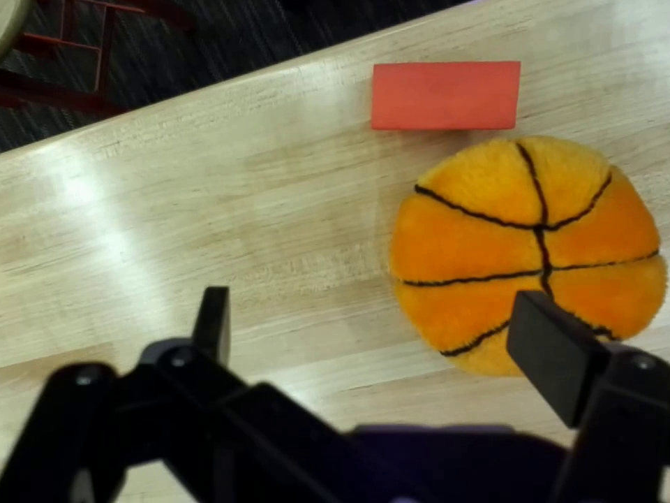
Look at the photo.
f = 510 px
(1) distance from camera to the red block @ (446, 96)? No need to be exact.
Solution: Estimated at 0.29 meters.
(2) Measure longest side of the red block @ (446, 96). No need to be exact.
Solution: Around 0.08 meters, longest side.
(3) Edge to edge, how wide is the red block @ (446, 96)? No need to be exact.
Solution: My estimate is 0.04 meters.
